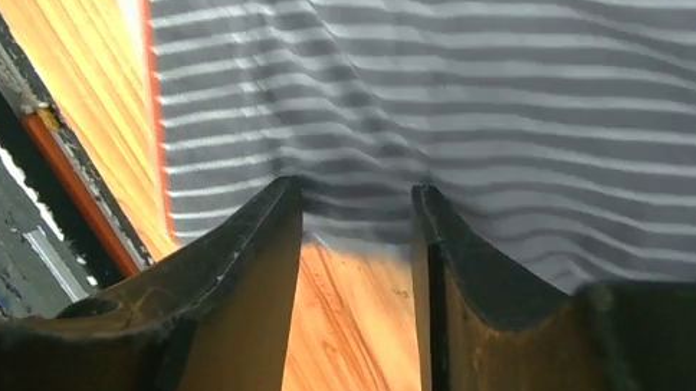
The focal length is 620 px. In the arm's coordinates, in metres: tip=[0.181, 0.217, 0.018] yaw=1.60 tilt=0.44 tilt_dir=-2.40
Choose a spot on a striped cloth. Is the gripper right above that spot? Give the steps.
Striped cloth: pixel (597, 0)
Where the gripper would land: (360, 181)
Error right in the image ≈ 0.048 m
Error up in the image ≈ 0.052 m
Image right, in the arm's axes = (cos(yaw), sin(yaw)) = (cos(1.60), sin(1.60)) = (-0.029, 1.000)
Image up, in the arm's axes = (-sin(yaw), cos(yaw)) = (-1.000, -0.029)
Move = error right × image right + error up × image up = 0.048 × (-0.029, 1.000) + 0.052 × (-1.000, -0.029) = (-0.053, 0.046) m
Target = tip + move = (0.181, 0.217) + (-0.053, 0.046) = (0.128, 0.263) m
Distance to move = √((-0.053)² + 0.046²) = 0.070 m
Lined up (within 0.02 m)? 0.070 ≥ 0.02, so no
